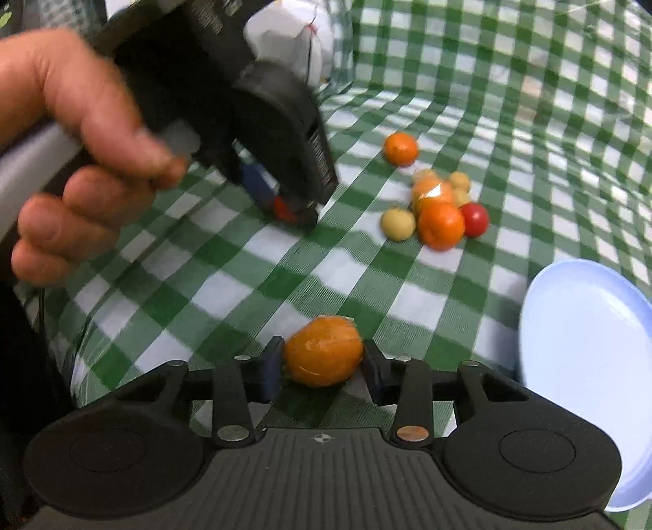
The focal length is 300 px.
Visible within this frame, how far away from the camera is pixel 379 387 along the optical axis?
0.10 metres

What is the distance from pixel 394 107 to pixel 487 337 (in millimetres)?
405

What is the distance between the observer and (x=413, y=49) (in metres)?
0.42

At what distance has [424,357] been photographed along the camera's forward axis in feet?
0.55

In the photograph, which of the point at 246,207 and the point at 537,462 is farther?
the point at 246,207

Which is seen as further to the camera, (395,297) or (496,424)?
(395,297)

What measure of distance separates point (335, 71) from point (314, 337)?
50.7cm

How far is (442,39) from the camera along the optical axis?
0.38 m

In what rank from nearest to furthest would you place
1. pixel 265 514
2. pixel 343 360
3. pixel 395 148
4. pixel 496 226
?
pixel 265 514, pixel 343 360, pixel 496 226, pixel 395 148

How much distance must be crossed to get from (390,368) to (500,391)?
41mm

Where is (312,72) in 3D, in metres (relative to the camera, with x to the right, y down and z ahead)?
(-0.018, -0.346, 0.449)

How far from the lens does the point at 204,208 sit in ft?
0.84

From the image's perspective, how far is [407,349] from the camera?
172 mm

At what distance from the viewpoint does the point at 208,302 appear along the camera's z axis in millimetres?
191

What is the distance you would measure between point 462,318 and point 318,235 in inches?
4.88

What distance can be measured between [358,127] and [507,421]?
0.39 metres

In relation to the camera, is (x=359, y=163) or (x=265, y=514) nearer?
(x=265, y=514)

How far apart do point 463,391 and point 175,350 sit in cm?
15.8

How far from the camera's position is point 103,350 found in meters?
0.16

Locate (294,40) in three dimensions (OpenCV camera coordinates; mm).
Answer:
(-43, -352, 366)

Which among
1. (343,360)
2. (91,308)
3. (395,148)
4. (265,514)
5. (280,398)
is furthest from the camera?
(395,148)

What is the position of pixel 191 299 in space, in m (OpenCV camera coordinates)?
(-0.088, 0.019, 0.192)

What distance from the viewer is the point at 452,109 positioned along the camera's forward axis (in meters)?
0.44
